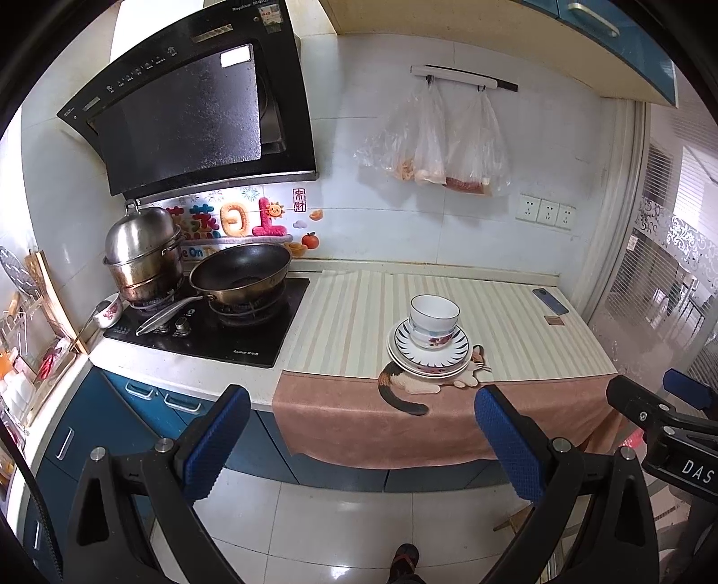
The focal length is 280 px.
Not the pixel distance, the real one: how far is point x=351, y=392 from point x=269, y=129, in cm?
71.7 centimeters

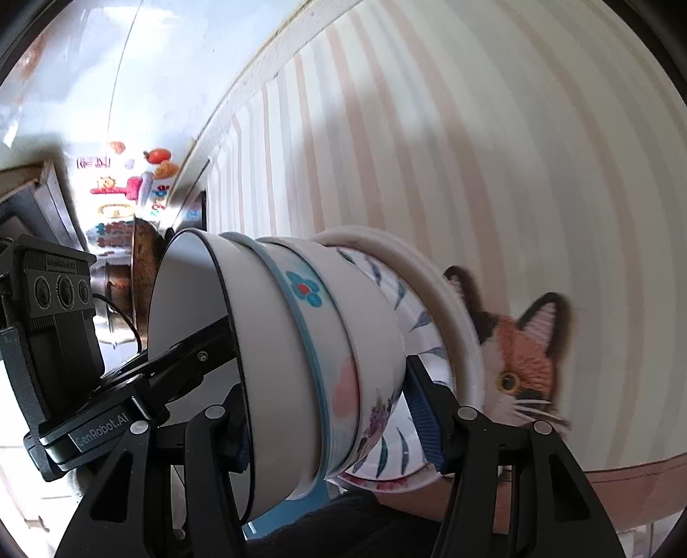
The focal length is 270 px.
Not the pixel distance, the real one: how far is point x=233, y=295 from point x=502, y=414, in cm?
16.8 centimeters

